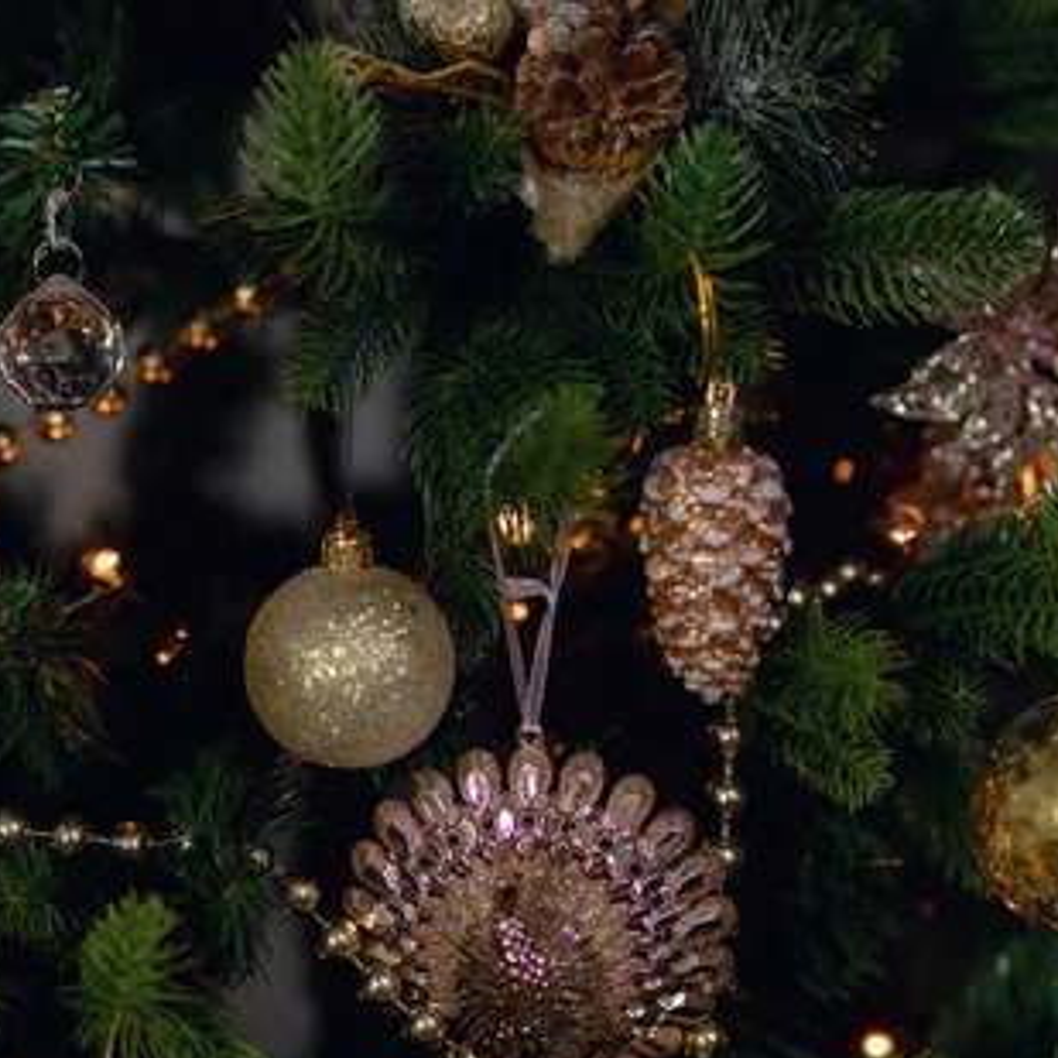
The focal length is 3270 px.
[INFO] range to the ornament hanging loop at <529, 594>: 0.922 metres
[INFO] distance from camera to the pine cone ornament at <713, 556>: 0.888 metres
[INFO] the ornament hanging loop at <529, 594> physical width: 0.018 metres
[INFO] the pine cone ornament at <713, 556> breadth: 0.039 metres
